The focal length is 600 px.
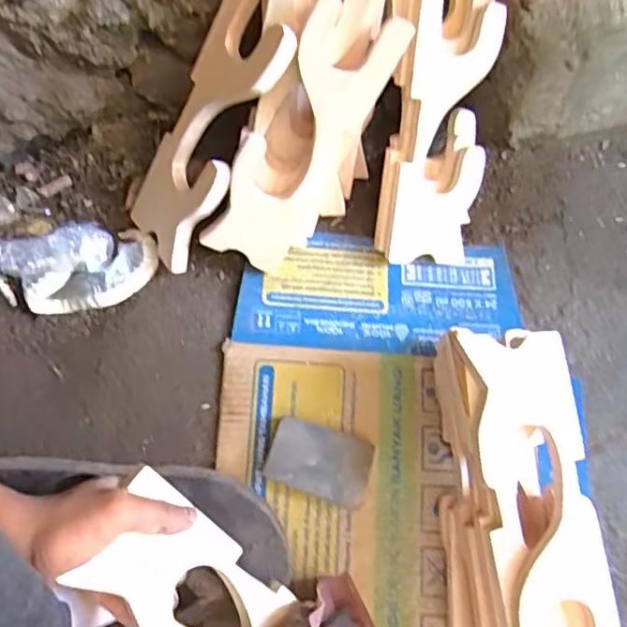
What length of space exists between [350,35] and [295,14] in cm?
4.3

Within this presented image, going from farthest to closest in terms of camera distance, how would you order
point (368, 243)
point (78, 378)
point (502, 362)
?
point (368, 243) > point (78, 378) > point (502, 362)

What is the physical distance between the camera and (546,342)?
0.43 m

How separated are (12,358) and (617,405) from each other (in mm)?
522

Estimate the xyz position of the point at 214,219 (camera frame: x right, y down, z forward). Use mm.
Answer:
(-83, -78, 493)

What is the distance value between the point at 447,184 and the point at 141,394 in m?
0.32

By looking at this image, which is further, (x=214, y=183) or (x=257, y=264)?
(x=257, y=264)

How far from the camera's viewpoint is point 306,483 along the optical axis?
47.3cm

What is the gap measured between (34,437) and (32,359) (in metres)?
0.07

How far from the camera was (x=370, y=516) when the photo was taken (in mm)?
490

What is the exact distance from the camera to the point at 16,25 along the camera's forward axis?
453mm

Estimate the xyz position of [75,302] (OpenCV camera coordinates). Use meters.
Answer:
(-0.205, -0.010, 0.511)

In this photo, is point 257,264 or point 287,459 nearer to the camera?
point 287,459

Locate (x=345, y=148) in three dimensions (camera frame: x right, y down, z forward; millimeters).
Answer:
(26, -135, 483)

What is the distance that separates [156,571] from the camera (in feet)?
1.21

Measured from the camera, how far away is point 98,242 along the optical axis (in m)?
0.50

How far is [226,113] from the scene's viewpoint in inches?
18.44

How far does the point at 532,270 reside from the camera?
0.56 m

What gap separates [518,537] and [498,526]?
15mm

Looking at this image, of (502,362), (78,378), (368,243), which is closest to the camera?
(502,362)

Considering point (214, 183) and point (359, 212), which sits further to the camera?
point (359, 212)

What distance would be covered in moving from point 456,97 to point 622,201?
228 millimetres

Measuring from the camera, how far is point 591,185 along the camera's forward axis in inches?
23.25
